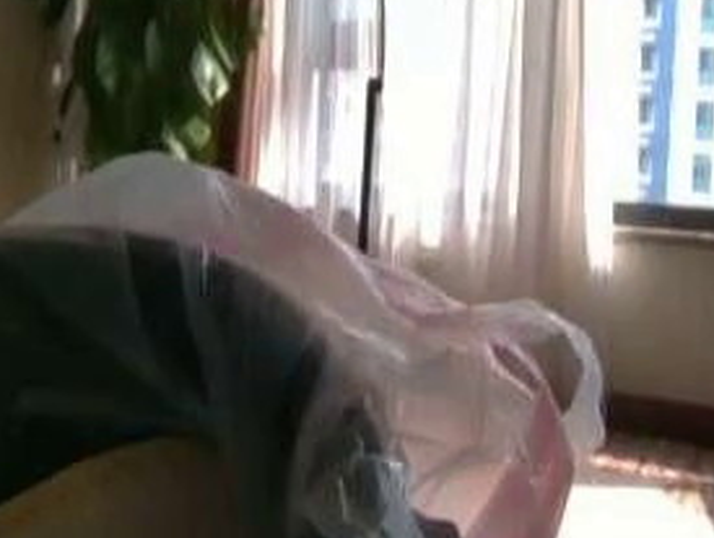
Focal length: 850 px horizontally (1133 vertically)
Prompt: Next: the spot at (292,372) or the spot at (515,35), which is closer to the camera?
Response: The spot at (292,372).

Prompt: Give me the range from the camera to the spot at (434,55). Use feet.
Response: 9.4ft.

Prompt: distance camera the spot at (266,63)
Use feet.
Response: 10.2ft.

Prompt: Along the viewing direction, how far away is the spot at (260,352), in feet?
Response: 0.7ft.

Prompt: If I drew a straight line from the spot at (260,352) to the spot at (691,497), how long would it be, in feet?
Response: 6.8ft.

Prompt: The spot at (268,27) — depth, in feet?
Response: 10.2ft.

Prompt: distance camera the spot at (691,497)
Use feet.
Response: 6.8ft.

